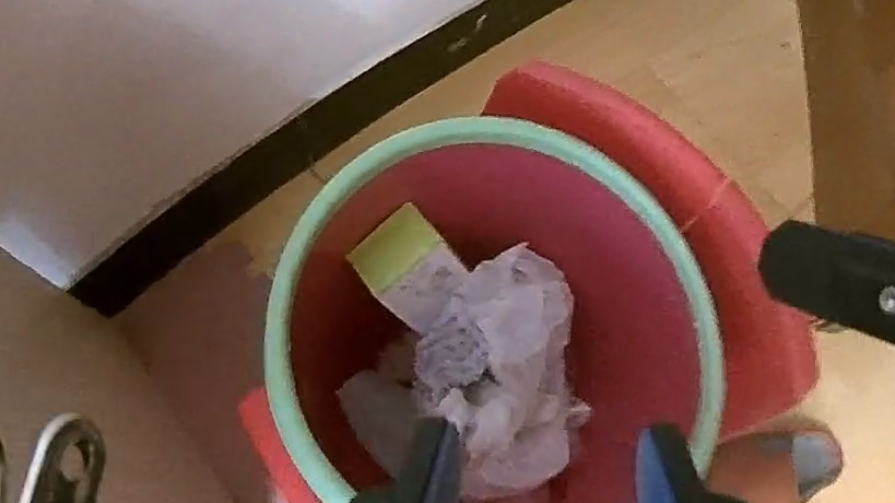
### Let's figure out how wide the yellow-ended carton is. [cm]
About 6.3 centimetres

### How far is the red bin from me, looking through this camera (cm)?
About 41.0 centimetres

